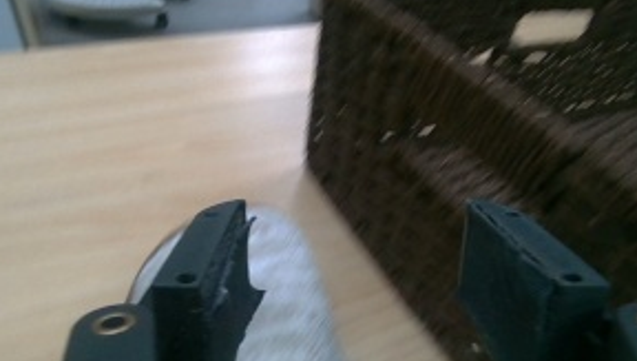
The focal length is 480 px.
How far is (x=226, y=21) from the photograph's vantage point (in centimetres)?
204.7

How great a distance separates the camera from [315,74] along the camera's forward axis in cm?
28.0

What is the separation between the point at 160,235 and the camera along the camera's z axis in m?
0.26

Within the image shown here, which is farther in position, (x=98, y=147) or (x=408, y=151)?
(x=98, y=147)

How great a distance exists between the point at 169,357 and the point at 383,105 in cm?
18.0

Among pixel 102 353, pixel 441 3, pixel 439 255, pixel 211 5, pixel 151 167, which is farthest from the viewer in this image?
pixel 211 5

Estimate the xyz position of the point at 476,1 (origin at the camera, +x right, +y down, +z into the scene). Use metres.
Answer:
(0.091, -0.103, 0.285)

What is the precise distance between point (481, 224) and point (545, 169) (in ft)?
0.29

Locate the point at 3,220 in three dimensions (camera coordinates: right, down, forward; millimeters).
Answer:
(-174, 22, 258)

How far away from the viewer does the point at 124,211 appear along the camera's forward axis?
0.28 meters

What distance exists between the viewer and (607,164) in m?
0.15

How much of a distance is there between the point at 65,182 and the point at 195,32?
5.835ft

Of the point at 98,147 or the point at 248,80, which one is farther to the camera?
the point at 248,80

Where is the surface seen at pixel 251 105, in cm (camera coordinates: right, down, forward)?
(-5.4, -5.9, 38.6)

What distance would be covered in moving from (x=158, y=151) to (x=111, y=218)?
0.07m

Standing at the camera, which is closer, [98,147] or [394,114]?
[394,114]

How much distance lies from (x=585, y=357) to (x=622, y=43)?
384 millimetres

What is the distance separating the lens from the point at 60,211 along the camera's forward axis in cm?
26.9

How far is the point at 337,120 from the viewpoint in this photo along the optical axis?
0.892 ft

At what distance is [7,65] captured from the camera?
393 mm

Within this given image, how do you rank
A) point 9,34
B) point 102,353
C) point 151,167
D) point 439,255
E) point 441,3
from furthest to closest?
point 9,34 > point 151,167 > point 441,3 > point 439,255 > point 102,353

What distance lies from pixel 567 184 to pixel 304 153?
20.4cm

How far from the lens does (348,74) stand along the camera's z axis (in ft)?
0.82
